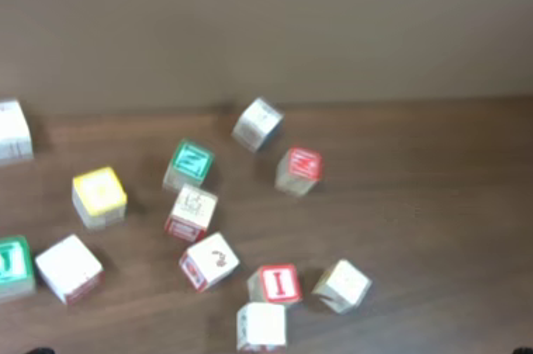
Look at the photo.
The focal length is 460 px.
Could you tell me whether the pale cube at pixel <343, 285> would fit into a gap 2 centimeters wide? No
